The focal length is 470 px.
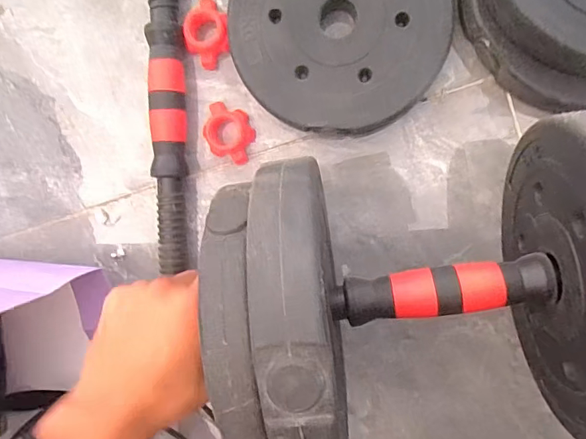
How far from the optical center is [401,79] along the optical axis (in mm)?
360

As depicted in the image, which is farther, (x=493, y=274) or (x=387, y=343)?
(x=387, y=343)

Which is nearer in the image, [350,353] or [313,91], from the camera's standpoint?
[313,91]

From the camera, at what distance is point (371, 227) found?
401 millimetres

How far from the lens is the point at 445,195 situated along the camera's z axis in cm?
39.1

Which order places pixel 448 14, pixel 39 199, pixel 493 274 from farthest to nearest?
pixel 39 199, pixel 448 14, pixel 493 274

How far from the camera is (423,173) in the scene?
1.288 feet

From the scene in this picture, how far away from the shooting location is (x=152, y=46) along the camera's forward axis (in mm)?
384

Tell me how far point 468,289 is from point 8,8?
45.7 cm

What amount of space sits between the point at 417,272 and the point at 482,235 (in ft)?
0.395

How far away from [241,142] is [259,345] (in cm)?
22.1

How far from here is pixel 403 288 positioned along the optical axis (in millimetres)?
294

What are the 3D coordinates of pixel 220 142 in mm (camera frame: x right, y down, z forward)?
(-61, -65, 396)

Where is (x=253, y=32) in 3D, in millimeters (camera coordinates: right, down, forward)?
(-31, -149, 371)

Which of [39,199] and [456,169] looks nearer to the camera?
[456,169]

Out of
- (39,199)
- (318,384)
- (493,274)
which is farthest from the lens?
(39,199)

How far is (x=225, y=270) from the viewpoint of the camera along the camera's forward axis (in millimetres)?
240

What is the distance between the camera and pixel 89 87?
41.9 cm

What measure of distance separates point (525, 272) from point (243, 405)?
0.184 metres

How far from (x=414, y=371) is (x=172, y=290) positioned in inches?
9.28

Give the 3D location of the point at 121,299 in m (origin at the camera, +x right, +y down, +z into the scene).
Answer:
(-0.110, 0.051, 0.297)

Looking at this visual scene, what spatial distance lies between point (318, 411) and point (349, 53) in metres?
0.265

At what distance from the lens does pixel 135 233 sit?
1.400ft
